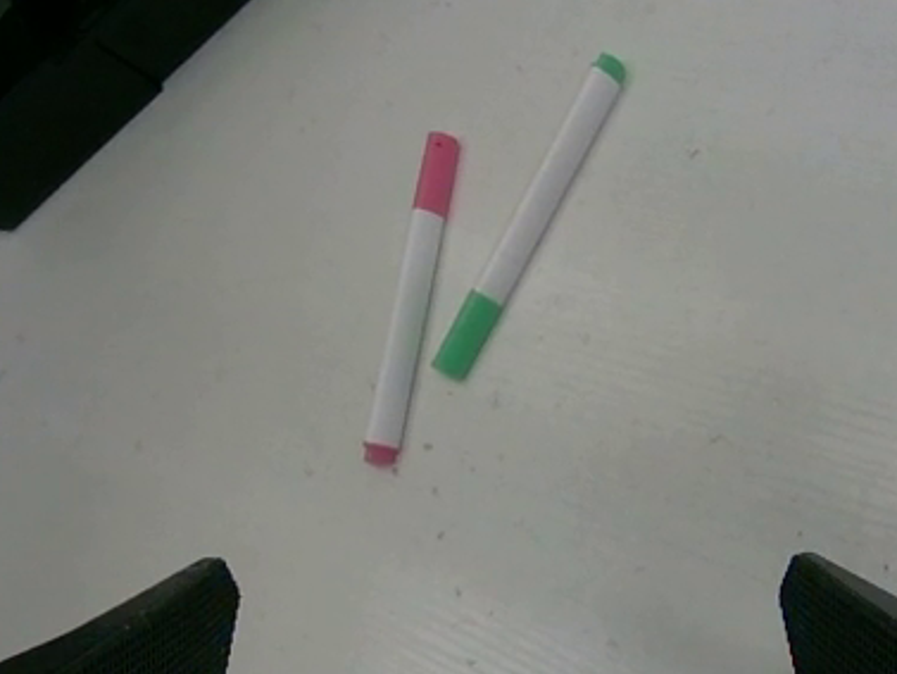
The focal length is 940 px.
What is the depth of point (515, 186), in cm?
33.2
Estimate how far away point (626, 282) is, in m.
0.310
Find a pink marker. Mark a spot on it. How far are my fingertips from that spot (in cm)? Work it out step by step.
Where the fingertips would meet: pixel (507, 563), depth ≈ 14.9 cm
Pink marker: pixel (436, 179), depth ≈ 33.7 cm
Forward = object depth − fingertip depth = 33.7 − 14.9 = 18.8 cm
Right of the fingertips ≈ -2.7 cm
Down from the fingertips ≈ -11.5 cm
Distance = √(forward² + right² + down²) = √(18.8² + (-2.7)² + (-11.5)²) = 22.2 cm
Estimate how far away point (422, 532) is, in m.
0.326
